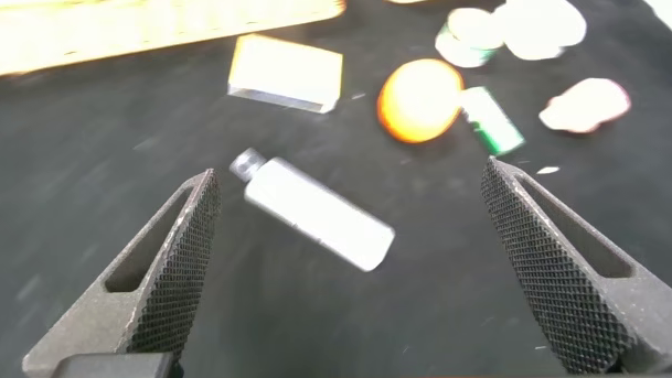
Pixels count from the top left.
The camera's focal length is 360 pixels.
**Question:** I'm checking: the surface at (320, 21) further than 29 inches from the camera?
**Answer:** No

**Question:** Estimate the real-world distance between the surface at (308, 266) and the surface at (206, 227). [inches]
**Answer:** 7.1 inches

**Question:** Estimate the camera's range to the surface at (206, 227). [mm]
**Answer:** 105 millimeters

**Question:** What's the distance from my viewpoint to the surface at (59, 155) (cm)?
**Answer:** 26.5 centimeters

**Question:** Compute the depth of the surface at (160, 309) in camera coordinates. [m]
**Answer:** 0.076 meters

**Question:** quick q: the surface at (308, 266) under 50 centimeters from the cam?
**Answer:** Yes

